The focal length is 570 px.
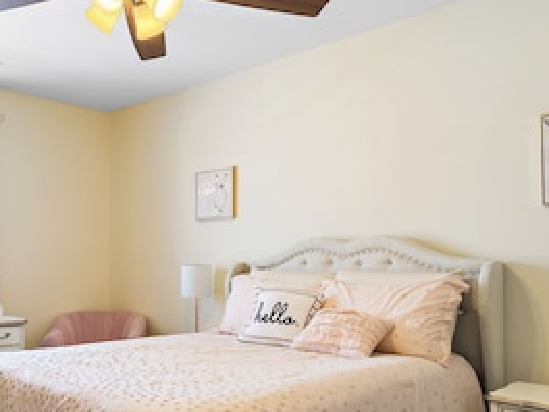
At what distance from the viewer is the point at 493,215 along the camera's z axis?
10.6 feet

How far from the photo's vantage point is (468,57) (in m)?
3.36

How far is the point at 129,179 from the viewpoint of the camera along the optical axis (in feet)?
16.1

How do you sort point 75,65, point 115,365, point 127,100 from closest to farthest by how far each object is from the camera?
point 115,365 < point 75,65 < point 127,100

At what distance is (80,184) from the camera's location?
15.7ft

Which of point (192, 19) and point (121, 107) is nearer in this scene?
point (192, 19)

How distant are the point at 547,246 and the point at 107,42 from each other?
8.64 ft

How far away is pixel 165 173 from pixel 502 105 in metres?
2.44

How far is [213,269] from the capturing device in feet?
13.6

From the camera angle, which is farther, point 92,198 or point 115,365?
point 92,198

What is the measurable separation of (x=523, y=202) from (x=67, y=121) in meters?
3.41

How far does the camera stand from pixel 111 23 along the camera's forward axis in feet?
7.17

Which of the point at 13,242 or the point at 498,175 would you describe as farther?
the point at 13,242

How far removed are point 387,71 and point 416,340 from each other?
1597mm

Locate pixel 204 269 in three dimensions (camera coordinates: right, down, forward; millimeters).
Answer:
(-511, 452, 4015)

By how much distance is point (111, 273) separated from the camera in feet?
16.2

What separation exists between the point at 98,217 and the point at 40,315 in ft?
3.40

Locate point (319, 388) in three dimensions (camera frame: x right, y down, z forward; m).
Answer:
(0.14, 0.64, 2.03)

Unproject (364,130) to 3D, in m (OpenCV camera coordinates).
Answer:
(0.49, -0.43, 3.67)

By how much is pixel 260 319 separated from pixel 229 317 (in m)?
0.40

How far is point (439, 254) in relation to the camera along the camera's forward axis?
10.8 feet

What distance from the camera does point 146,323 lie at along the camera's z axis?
456cm

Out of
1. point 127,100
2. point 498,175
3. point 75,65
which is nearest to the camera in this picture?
point 498,175
